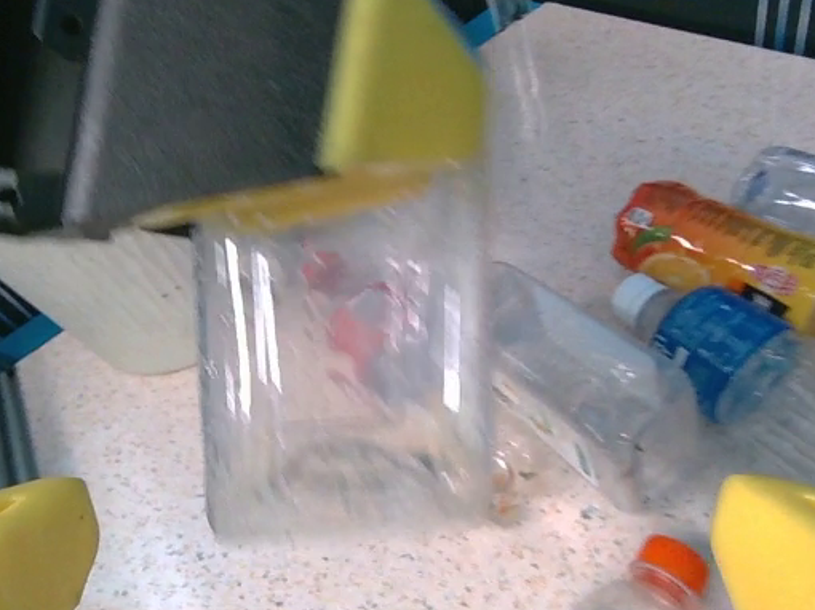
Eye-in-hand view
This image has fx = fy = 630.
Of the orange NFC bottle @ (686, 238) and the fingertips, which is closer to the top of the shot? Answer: The orange NFC bottle @ (686, 238)
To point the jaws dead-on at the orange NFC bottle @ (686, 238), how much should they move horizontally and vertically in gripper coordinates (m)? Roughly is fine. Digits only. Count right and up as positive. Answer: 0.17, -0.07
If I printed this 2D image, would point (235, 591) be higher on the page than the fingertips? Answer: Nope
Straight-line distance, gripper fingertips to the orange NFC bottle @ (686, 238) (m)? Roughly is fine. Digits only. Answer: 0.33
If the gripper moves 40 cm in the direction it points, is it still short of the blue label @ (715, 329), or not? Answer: Nope
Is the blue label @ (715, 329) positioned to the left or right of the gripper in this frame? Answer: right
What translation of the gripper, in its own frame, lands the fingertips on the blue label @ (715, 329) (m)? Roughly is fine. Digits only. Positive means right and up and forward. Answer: 0.16, -0.09, 0.20
